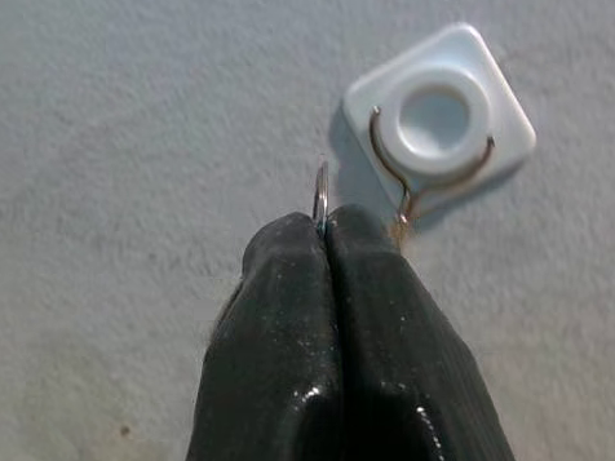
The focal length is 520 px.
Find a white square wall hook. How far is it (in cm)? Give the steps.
Pixel: (445, 97)
Endpoints: (369, 159), (507, 83)
Size in the image = √((507 − 369)² + (159 − 83)²) = 158 px
Real size ≈ 4.2 cm
Depth = focal length × real size ÷ size in the image = 520 × 4.2 ÷ 158 = 13.8 cm
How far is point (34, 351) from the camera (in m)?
0.215
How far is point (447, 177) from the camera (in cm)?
13.9
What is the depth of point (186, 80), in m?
0.178
